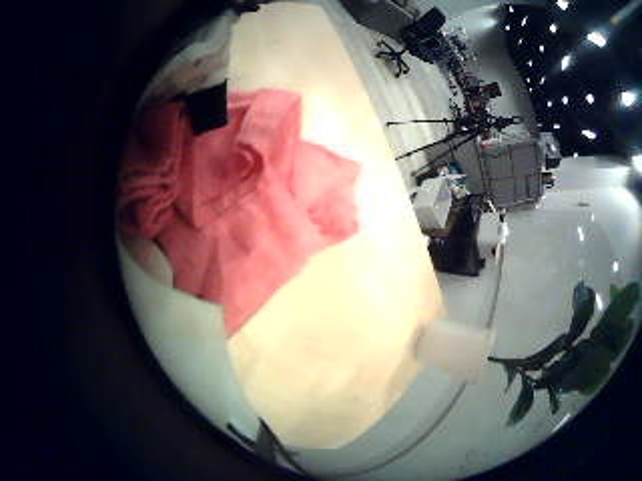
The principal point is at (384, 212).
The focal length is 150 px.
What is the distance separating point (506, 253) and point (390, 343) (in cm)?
140.4

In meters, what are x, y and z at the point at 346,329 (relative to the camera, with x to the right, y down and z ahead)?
(-0.067, 0.202, 0.211)

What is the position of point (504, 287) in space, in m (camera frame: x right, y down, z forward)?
(0.915, 0.581, 0.879)

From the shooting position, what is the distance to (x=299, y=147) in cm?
15.7

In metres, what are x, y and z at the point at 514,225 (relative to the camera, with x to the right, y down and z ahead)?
(1.447, 0.151, 1.350)

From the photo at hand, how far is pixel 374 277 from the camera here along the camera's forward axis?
265 mm

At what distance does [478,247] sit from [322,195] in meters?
1.154

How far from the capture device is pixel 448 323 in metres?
0.389

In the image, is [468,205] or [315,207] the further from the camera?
[468,205]

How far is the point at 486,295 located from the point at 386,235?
1.151m

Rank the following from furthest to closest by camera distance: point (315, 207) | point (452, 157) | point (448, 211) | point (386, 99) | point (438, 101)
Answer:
point (438, 101), point (452, 157), point (386, 99), point (448, 211), point (315, 207)

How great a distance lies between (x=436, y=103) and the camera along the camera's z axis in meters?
2.700

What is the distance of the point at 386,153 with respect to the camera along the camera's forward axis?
310 millimetres

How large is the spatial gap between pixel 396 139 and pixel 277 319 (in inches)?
69.06

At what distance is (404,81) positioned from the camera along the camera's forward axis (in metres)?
1.872

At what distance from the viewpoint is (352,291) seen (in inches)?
9.02

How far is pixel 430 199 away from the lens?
119.5cm

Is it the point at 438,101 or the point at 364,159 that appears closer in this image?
the point at 364,159

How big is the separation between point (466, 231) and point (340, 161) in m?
1.346

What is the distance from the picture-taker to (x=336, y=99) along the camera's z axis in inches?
8.81

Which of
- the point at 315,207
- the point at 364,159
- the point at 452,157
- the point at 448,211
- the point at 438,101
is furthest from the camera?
the point at 438,101

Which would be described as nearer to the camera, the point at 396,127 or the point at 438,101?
the point at 396,127

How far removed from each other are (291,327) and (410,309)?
0.284 metres
